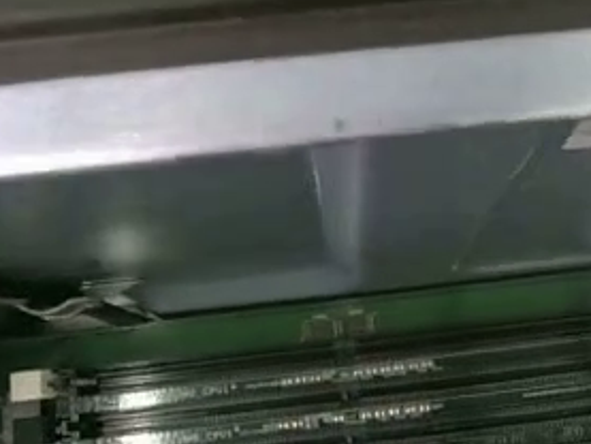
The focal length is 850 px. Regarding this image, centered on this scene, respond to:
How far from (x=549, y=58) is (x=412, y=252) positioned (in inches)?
4.25

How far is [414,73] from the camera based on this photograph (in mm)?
61

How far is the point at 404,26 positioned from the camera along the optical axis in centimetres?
6.2

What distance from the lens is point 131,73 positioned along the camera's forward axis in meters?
0.06

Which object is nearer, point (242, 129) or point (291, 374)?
point (242, 129)

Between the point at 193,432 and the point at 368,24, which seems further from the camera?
the point at 193,432

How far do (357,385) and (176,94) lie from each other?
151 millimetres

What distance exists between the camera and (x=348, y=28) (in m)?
0.06

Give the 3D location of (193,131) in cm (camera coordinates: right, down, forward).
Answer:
(-0.7, -0.6, 6.2)

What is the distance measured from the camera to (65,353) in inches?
8.33

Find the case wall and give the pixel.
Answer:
(350, 176)

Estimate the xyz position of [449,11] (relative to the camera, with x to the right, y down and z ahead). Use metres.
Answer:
(0.011, -0.016, 0.062)

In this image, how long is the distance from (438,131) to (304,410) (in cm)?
15.1

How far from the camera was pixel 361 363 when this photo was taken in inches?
8.04

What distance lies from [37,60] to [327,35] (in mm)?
21

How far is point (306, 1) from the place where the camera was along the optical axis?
0.206ft

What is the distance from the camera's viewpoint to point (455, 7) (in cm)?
6.2

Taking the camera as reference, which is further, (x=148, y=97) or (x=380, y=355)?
(x=380, y=355)
